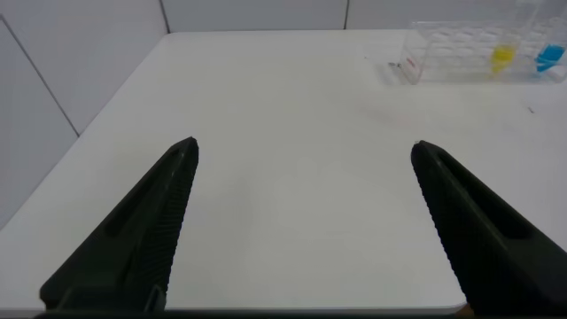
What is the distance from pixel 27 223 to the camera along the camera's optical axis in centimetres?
26.7

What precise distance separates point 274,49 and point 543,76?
0.45 metres

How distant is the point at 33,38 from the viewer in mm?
298

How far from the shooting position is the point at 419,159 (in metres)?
0.11

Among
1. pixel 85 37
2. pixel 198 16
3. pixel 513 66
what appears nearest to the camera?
pixel 85 37

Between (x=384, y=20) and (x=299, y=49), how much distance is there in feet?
0.72

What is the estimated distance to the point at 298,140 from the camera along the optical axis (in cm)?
34.9

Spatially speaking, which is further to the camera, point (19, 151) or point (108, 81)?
point (108, 81)

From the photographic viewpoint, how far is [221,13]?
60.1cm

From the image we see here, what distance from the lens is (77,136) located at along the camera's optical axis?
0.36m

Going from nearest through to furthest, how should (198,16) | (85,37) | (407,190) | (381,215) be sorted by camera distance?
(381,215) < (407,190) < (85,37) < (198,16)

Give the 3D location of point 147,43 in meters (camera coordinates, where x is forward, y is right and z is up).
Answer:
(0.536, -0.246, 0.216)

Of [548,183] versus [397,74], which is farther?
[397,74]

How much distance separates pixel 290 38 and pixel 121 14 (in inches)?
11.97

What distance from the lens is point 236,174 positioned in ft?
1.01

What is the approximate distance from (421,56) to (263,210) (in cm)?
35.5

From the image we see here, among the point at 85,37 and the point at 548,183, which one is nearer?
the point at 548,183

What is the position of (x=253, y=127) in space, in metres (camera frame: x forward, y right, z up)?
(0.370, -0.031, 0.040)

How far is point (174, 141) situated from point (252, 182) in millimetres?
120

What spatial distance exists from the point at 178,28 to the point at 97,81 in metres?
0.28

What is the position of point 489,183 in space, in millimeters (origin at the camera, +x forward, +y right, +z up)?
(295, 220, -26)

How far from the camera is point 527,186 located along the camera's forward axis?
0.953 ft

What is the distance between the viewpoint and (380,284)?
0.726ft
